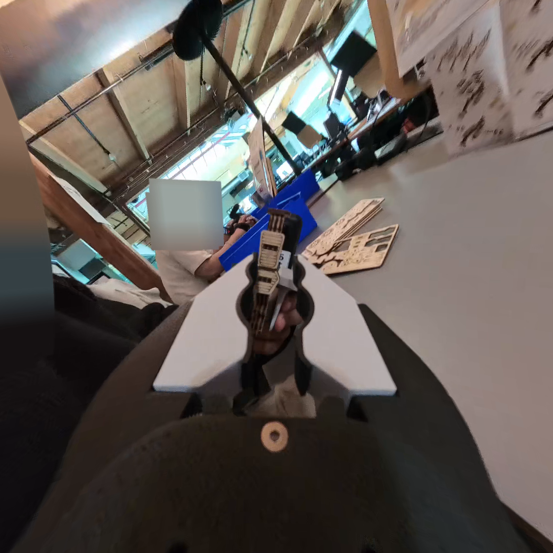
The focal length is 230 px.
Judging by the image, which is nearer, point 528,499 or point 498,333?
point 528,499

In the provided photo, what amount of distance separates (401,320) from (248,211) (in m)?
4.645

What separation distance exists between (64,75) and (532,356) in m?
2.854

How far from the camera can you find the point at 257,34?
4.887 m

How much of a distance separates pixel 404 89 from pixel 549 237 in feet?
1.265

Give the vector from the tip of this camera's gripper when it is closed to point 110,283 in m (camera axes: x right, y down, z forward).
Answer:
(-0.908, 0.055, 1.114)

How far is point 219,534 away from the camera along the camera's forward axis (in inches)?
1.50

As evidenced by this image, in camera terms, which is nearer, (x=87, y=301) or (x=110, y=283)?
(x=87, y=301)

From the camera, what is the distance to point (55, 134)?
3.347 meters

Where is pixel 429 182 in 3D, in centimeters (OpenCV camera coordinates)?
(25.8, -15.8, 39.1)

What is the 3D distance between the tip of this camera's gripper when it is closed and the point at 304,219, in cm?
51.3

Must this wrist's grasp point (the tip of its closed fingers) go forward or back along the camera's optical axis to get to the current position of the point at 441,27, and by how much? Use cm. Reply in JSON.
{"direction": "forward", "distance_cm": 18.9}

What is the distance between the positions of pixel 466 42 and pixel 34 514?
0.635 m

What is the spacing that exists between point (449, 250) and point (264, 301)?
0.210 meters

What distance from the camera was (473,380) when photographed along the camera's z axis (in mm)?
145

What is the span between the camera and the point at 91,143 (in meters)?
3.985

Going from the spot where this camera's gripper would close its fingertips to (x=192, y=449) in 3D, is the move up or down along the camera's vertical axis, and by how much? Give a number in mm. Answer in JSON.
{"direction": "down", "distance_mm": 50}

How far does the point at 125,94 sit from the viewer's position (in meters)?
3.641

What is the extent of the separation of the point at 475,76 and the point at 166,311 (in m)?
0.582

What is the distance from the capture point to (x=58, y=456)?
0.546 ft

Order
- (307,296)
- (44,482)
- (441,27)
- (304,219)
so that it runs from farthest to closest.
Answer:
(304,219) > (441,27) > (44,482) > (307,296)

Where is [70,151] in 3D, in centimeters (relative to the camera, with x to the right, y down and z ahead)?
(-335.1, -204.0, 377.3)

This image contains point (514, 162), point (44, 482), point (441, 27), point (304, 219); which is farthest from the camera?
point (304, 219)

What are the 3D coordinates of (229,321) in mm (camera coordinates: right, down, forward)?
(-17, 16, 84)

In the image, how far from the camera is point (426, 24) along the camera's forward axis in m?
0.356

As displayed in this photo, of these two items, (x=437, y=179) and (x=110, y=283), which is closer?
(x=437, y=179)

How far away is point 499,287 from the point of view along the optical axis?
179 millimetres
